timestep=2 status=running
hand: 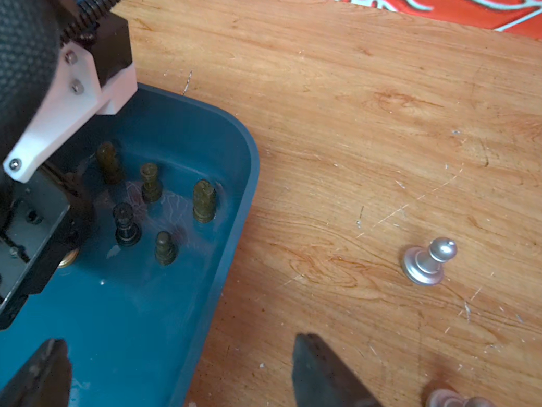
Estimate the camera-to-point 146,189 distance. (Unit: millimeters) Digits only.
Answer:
266
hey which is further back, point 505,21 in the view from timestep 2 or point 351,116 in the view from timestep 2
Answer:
point 505,21 in the view from timestep 2
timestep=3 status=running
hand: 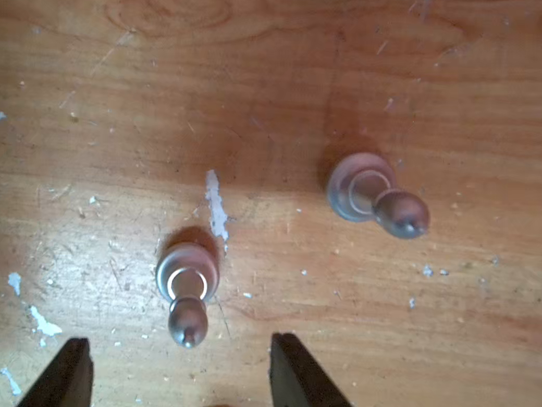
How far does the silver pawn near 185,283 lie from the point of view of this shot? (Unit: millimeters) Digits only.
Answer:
133
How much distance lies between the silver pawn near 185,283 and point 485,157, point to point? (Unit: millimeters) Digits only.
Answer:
125
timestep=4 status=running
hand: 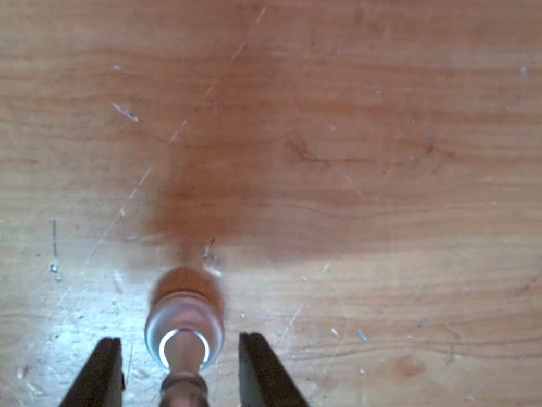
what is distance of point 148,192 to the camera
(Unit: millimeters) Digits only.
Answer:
105
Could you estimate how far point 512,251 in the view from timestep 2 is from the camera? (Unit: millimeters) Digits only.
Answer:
316
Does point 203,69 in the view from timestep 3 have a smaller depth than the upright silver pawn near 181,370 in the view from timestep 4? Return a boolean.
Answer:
False
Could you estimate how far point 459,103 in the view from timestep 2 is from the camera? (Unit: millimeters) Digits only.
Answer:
393
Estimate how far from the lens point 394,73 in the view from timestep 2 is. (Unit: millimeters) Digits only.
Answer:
405
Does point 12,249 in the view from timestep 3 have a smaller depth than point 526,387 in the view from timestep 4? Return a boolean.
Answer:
True
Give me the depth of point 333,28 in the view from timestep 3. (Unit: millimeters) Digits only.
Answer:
131
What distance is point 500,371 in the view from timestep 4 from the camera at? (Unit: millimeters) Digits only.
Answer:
153
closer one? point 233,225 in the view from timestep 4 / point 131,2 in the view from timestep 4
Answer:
point 131,2 in the view from timestep 4
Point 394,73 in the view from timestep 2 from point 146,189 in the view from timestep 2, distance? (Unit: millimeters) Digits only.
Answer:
291
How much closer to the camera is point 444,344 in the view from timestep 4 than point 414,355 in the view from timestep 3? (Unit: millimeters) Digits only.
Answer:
38
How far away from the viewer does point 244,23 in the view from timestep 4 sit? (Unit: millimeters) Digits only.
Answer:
97
